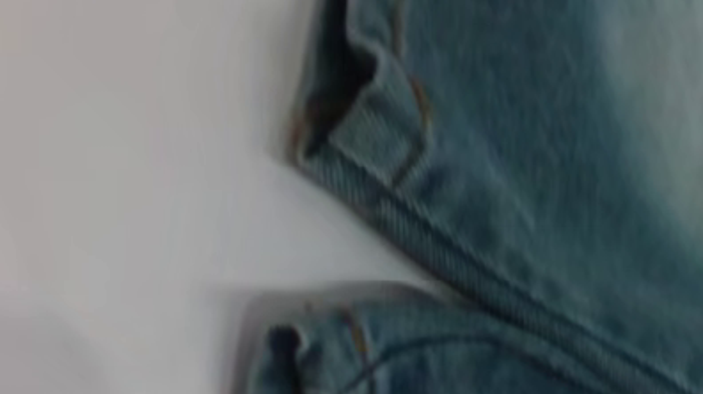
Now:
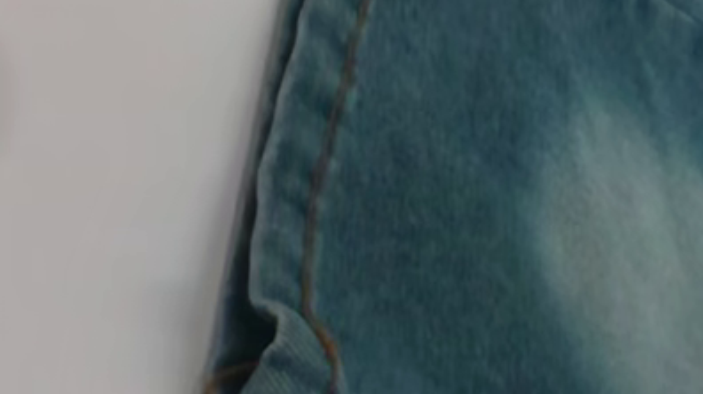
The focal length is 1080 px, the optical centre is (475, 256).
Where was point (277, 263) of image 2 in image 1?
[373, 3]
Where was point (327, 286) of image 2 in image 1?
[413, 36]
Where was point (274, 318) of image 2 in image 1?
[373, 59]
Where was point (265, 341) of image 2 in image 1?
[359, 81]
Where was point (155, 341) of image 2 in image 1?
[246, 66]
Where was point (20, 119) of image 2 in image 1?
out of view
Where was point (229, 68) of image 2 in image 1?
out of view
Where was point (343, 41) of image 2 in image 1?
out of view
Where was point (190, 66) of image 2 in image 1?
out of view
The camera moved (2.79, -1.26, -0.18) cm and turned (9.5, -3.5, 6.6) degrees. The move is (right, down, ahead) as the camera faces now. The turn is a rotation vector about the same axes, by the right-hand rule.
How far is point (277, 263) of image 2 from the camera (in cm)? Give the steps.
In image 1: (373, 3)
Lens distortion: small
Corrected for the turn = (373, 3) rotated by (-9.5, 3.5, -6.6) degrees = (423, 196)
Parallax in x = 423 - 277 = 146 px
Pixels from centre = 423 - 475 = -52 px
Depth = (focal length × move right - pixels from centre × move ahead) / parallax = (1080 × 2.79 - (-52) × (-0.18)) / 146 = (3013.2 - 9.36) / 146 = 3003.84 / 146 = 20.6 cm
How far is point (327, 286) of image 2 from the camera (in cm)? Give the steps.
In image 1: (413, 36)
Lens distortion: small
Corrected for the turn = (413, 36) rotated by (-9.5, 3.5, -6.6) degrees = (465, 223)
Parallax in x = 465 - 327 = 138 px
Pixels from centre = 465 - 475 = -10 px
Depth = (focal length × move right - pixels from centre × move ahead) / parallax = (1080 × 2.79 - (-10) × (-0.18)) / 138 = (3013.2 - 1.8) / 138 = 3011.4 / 138 = 21.8 cm
